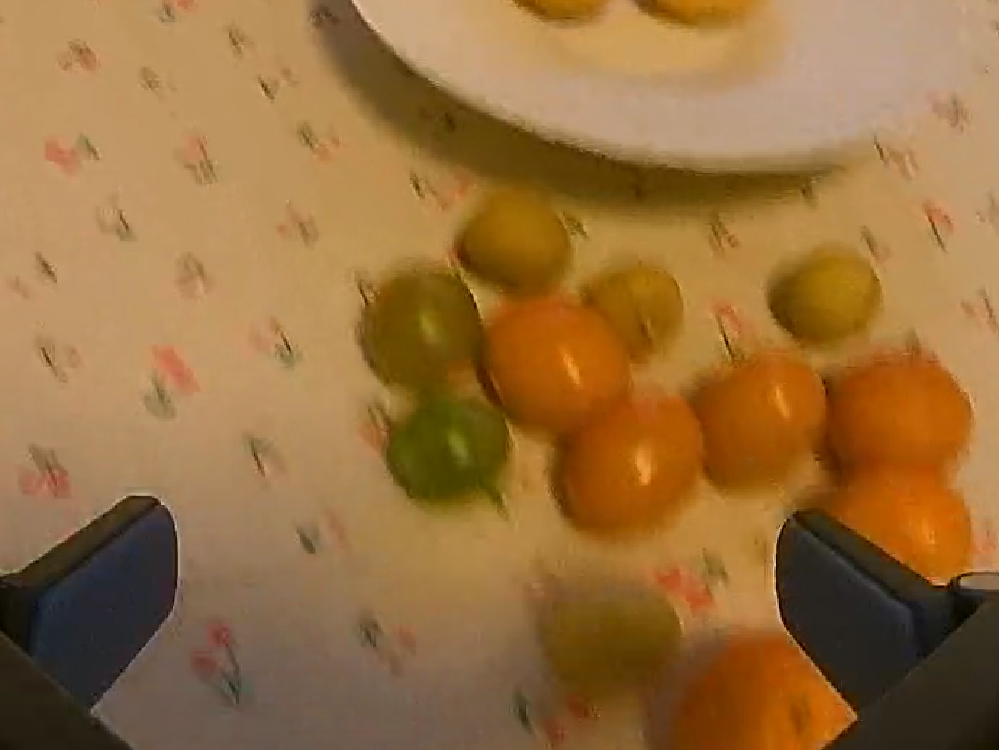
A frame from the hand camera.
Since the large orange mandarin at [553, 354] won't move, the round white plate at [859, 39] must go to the left in the image to meet it.
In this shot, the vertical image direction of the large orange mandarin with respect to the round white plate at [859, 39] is down.
